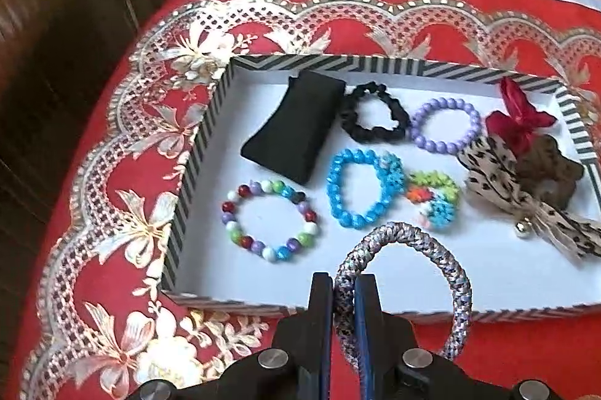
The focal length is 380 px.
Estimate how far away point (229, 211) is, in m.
0.272
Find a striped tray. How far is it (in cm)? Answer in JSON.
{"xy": [521, 278], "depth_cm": 25.4}
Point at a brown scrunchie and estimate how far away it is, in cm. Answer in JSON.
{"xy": [548, 176], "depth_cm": 27.1}
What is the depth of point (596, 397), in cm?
20.3
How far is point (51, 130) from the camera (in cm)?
40.0
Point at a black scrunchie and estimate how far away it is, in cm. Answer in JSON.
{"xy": [350, 117], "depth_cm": 31.5}
